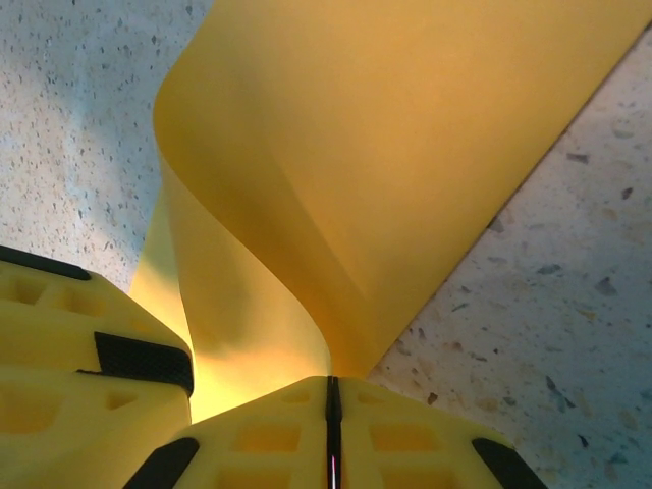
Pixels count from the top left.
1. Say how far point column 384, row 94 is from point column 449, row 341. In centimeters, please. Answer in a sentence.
The distance separating point column 384, row 94 and point column 449, row 341 is roughly 5.5 centimeters.
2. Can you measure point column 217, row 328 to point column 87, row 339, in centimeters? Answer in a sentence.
Between point column 217, row 328 and point column 87, row 339, the distance is 4.1 centimeters.
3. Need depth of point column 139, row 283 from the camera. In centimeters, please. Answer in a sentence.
Relative to the camera, point column 139, row 283 sits at a depth of 15.9 centimeters.
